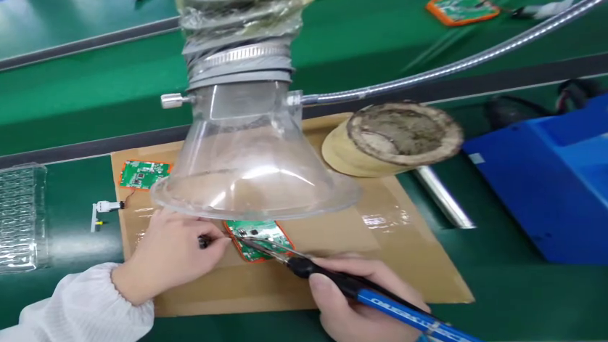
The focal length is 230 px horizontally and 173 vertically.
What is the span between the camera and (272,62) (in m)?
0.183

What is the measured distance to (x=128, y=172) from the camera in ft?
0.916

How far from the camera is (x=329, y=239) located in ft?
1.168

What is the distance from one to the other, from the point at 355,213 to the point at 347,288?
0.484ft

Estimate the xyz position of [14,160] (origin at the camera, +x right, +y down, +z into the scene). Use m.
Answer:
(-0.445, -0.034, 0.219)

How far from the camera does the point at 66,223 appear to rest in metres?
0.231

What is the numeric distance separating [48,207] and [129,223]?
15.5 centimetres

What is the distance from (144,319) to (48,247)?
20.8cm

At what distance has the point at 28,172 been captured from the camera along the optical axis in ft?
0.712

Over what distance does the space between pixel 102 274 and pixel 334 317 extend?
217 mm

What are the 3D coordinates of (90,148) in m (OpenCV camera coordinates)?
(-0.312, -0.057, 0.287)

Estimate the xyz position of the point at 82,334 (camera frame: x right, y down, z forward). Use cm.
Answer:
(-16.6, 19.7, 13.5)

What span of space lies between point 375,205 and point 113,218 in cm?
34.5

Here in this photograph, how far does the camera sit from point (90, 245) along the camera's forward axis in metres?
0.235

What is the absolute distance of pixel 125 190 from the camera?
0.271 m

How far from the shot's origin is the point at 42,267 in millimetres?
193

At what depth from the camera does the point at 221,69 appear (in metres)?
0.170
